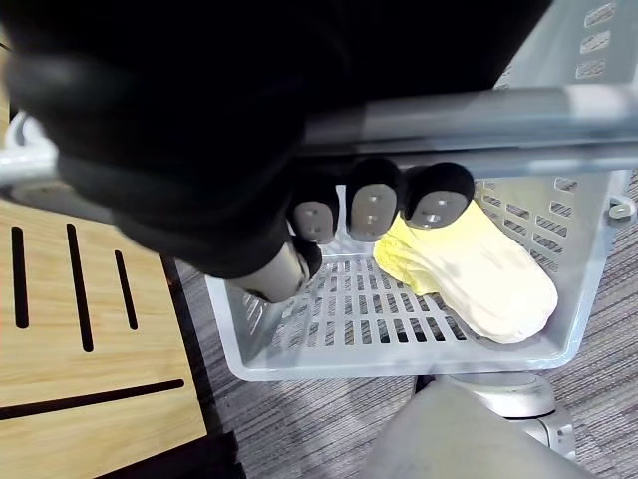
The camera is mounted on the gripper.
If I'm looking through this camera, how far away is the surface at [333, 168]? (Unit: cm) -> 8.5cm from the camera.
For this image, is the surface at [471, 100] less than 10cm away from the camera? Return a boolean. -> true
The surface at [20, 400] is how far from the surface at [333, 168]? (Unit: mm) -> About 475mm apart.
